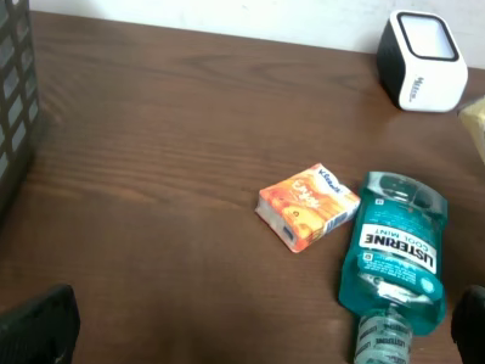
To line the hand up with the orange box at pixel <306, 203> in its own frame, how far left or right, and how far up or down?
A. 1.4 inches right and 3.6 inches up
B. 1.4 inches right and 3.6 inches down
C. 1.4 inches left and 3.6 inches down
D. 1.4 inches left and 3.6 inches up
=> B.
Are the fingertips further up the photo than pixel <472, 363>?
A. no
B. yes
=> B.
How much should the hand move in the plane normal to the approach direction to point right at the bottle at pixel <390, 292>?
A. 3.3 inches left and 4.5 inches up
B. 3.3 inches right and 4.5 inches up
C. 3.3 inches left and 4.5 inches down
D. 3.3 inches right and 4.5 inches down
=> D.
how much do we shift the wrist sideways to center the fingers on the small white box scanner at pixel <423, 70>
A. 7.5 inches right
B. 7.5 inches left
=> A.
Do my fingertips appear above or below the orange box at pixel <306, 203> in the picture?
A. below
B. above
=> A.
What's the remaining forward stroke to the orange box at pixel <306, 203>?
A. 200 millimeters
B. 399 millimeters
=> A.
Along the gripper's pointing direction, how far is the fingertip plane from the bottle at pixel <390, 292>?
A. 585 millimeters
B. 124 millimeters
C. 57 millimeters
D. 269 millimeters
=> B.
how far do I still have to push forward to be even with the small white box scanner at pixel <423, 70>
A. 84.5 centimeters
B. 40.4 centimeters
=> B.
